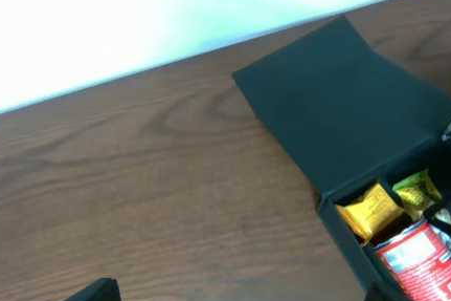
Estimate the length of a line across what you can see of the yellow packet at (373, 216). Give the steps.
True size ≈ 4.6 cm
Edges: (359, 199), (383, 228)
Apparent size = √((383 - 359)² + (228 - 199)²) = 38 px
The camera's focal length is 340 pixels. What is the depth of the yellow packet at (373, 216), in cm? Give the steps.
Distance = focal length · true size / apparent size = 340 · 4.6 / 38 = 41.2 cm
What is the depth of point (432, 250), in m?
0.360
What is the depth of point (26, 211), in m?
0.500
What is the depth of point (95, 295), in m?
0.083
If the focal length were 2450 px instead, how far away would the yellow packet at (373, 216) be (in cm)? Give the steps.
Distance = focal length · true size / apparent size = 2450 · 4.6 / 38 = 296.6 cm
